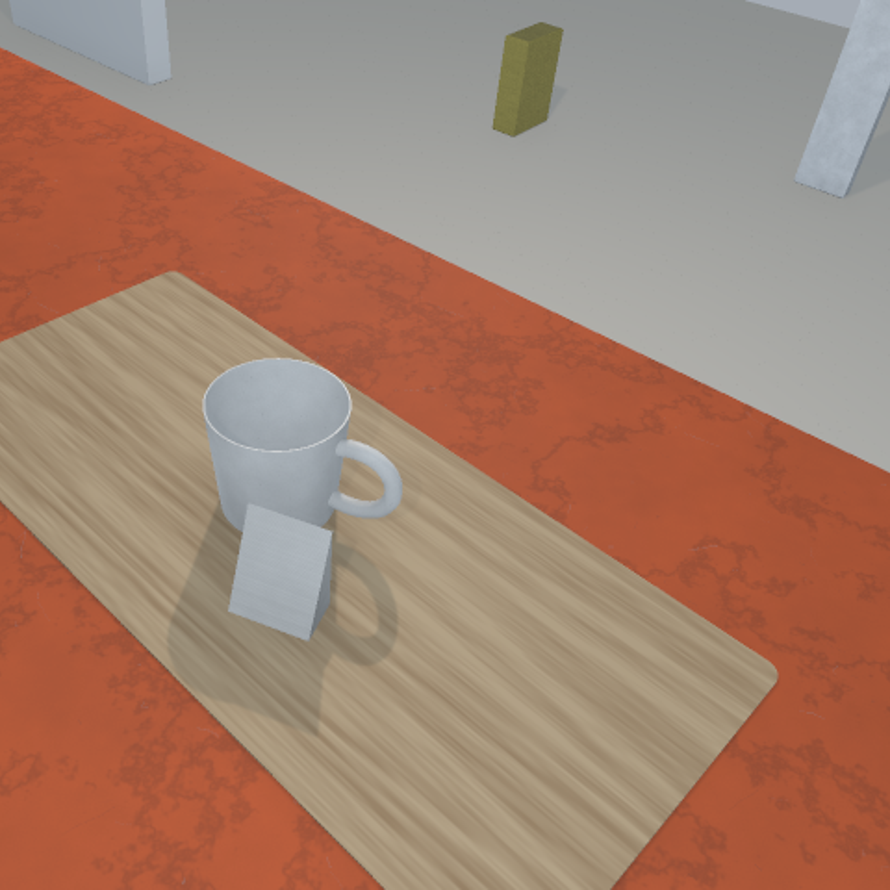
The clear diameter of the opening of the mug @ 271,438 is 7.9 centimetres.
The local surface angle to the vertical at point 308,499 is 5 deg.
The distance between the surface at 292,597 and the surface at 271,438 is 12.6 centimetres.
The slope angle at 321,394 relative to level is 85 deg.
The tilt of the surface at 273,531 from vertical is 25 deg.
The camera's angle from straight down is 49 deg.
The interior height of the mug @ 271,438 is 6.6 centimetres.
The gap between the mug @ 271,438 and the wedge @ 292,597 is 2.3 centimetres.
